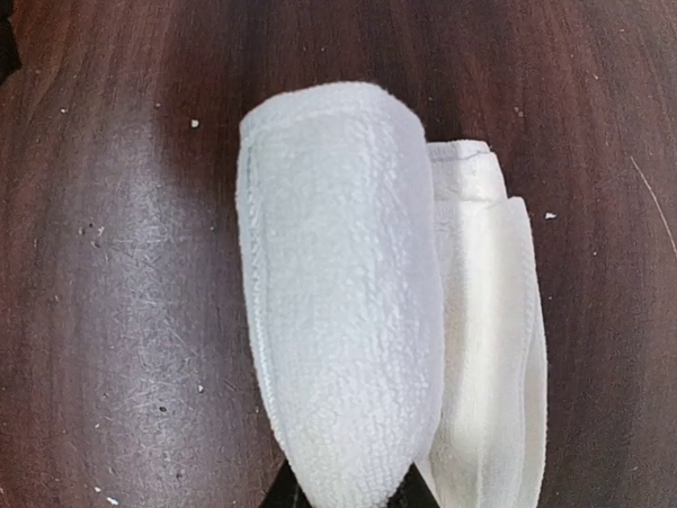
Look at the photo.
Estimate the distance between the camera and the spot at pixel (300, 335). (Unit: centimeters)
6.4 centimeters.
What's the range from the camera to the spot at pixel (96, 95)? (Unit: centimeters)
11.8 centimeters.
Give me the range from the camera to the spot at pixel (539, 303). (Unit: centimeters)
11.4 centimeters.
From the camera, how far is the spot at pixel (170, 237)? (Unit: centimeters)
11.4 centimeters.
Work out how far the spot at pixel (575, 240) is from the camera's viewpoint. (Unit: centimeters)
11.8 centimeters.
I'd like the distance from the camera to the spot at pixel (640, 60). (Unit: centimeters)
12.7 centimeters.
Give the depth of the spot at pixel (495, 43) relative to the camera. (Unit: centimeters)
12.4 centimeters.
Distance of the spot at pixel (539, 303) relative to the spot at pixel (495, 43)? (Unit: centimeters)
9.9 centimeters.
